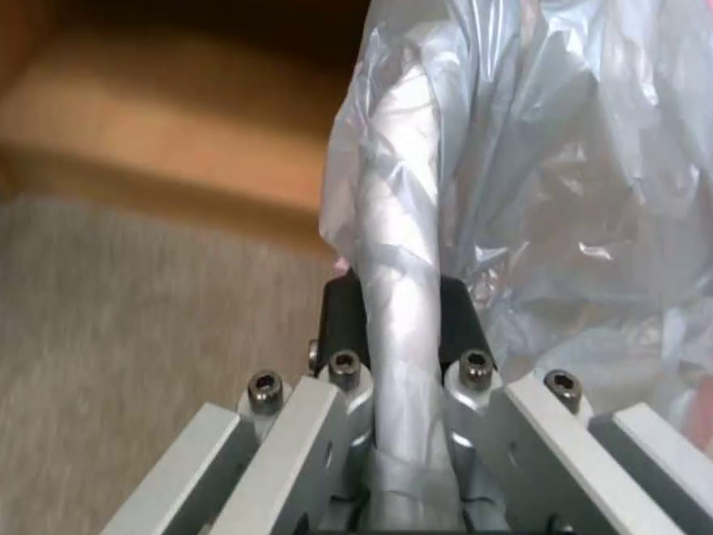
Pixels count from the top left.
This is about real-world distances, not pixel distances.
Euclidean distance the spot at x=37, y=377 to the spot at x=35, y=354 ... 1.7 centimetres
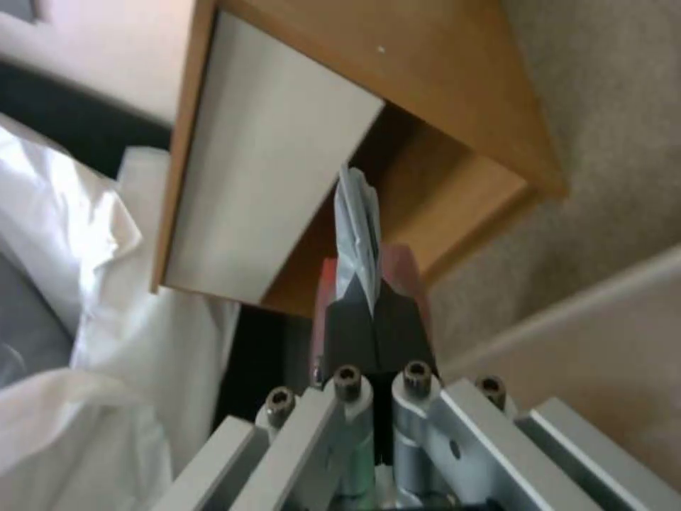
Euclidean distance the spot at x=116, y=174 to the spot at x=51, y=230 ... 14.1 centimetres
